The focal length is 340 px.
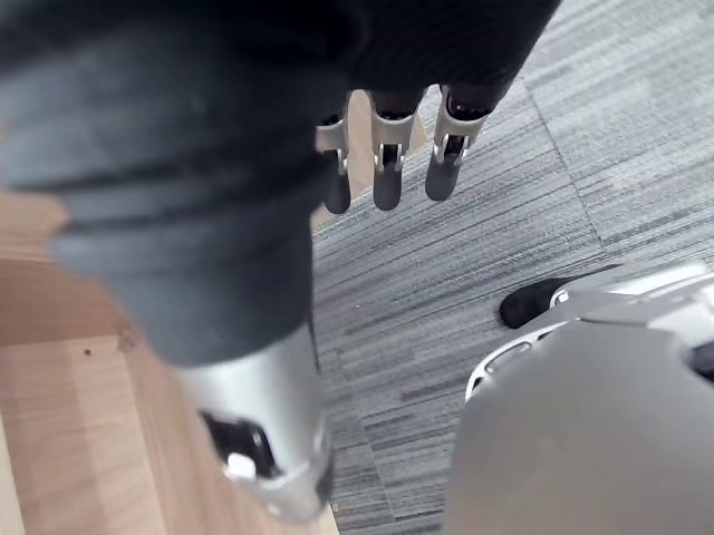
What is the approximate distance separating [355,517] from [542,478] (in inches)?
26.26

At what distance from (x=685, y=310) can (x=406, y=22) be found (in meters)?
0.15

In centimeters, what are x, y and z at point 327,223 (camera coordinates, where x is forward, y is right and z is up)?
(67.1, -4.2, 11.3)

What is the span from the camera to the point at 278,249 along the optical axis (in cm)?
5.8

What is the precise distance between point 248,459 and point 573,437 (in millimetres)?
92

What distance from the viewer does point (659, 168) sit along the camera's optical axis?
0.47 meters

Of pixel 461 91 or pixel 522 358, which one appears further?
pixel 522 358

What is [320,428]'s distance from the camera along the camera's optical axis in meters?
0.08

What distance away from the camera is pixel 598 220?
1.634 feet

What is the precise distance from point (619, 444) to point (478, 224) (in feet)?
1.68

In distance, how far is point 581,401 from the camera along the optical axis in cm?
10.9

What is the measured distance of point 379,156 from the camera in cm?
15.7

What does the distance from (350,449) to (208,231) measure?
2.216 feet

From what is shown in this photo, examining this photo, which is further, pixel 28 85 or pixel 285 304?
pixel 285 304

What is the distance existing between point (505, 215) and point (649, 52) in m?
0.30

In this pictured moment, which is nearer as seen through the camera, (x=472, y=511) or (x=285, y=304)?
(x=285, y=304)

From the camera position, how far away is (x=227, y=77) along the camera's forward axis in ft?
0.15

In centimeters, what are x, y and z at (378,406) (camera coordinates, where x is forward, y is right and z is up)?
(62.0, 5.6, -23.1)

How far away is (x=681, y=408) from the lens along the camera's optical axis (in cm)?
9.0

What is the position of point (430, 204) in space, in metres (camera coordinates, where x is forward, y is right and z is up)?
(0.593, 0.144, 0.133)

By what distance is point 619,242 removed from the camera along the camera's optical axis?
1.598 feet

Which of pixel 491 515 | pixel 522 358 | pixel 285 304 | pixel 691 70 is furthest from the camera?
pixel 691 70

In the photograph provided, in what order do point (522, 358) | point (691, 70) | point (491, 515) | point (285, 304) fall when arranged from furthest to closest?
point (691, 70) → point (522, 358) → point (491, 515) → point (285, 304)
